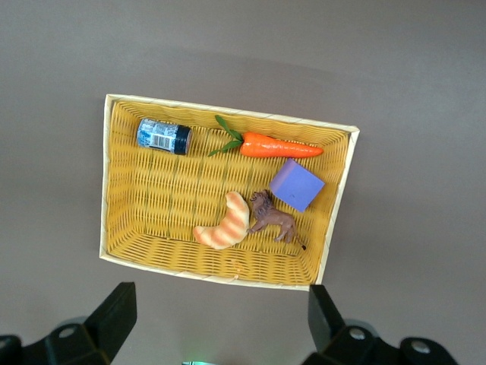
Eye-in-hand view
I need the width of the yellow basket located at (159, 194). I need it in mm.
382 mm, roughly.
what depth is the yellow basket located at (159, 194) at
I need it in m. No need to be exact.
It's roughly 0.53 m from the lens.
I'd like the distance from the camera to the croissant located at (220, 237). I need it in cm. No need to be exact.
I'd estimate 52 cm.
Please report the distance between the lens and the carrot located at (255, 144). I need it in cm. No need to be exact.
It's 48 cm away.
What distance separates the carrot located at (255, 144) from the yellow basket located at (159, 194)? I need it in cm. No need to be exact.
Roughly 20 cm in a straight line.
